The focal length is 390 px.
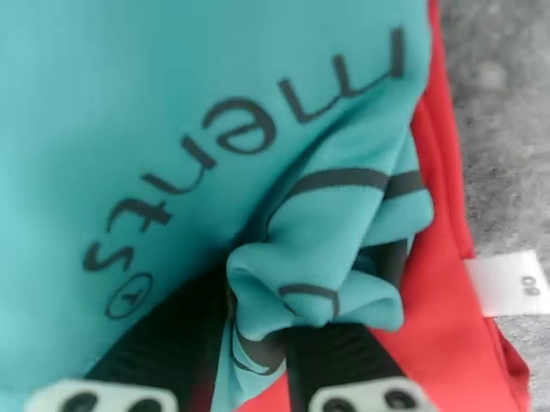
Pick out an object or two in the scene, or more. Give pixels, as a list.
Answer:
- soft teal shirt [173,87]

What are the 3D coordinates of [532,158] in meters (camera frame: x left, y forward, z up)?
(-0.074, 0.116, 0.014)

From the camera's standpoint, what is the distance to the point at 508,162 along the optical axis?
4.64 inches

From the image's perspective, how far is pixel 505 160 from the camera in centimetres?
11.7

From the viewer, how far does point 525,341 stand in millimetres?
169

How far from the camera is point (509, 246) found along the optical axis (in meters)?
0.138

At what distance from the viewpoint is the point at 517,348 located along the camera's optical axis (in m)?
0.173

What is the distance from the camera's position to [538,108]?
107mm

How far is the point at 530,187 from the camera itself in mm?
123

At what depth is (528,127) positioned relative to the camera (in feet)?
0.363

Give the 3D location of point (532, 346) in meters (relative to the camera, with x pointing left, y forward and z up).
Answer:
(-0.110, 0.171, -0.062)
